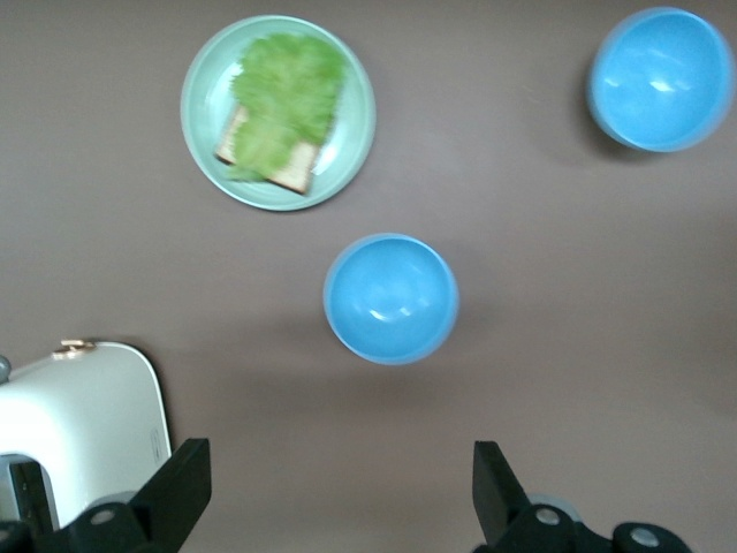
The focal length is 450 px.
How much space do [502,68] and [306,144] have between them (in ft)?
0.75

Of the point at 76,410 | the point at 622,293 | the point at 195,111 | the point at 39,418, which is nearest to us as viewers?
the point at 39,418

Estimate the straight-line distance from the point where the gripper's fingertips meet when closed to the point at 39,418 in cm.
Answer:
33.4

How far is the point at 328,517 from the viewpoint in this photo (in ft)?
1.79

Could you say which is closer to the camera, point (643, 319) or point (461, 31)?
point (461, 31)

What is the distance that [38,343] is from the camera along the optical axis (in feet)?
1.71

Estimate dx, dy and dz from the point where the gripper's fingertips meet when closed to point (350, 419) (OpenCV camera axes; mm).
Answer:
(-15, 103, 368)

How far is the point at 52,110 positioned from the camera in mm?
489

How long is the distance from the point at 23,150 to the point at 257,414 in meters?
0.40

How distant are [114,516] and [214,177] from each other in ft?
1.38

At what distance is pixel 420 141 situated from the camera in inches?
19.44

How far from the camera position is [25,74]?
48.5 centimetres

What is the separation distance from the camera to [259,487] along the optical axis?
54.2 centimetres

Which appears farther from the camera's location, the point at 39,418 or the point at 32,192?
the point at 32,192

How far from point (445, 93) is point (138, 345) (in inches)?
17.82

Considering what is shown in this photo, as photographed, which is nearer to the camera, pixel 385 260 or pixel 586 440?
pixel 385 260

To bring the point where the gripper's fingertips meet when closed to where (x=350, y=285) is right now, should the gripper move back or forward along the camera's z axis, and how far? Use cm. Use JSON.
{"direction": "forward", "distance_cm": 32.8}

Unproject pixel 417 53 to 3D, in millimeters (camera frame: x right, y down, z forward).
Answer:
(49, -248, 483)

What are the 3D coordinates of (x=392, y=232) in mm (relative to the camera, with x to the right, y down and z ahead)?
(23, -56, 506)

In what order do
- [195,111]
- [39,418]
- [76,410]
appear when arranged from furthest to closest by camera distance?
[195,111]
[76,410]
[39,418]

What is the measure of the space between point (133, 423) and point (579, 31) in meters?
0.63

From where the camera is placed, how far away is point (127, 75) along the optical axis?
485 millimetres

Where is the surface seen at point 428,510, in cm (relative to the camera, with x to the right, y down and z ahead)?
(7.0, 28.2, 54.6)

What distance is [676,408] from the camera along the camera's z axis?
53.1 cm

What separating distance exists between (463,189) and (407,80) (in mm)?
134

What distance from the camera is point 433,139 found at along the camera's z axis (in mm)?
494

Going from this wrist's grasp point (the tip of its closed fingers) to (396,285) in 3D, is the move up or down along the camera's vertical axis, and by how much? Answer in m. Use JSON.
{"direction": "up", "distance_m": 0.058}
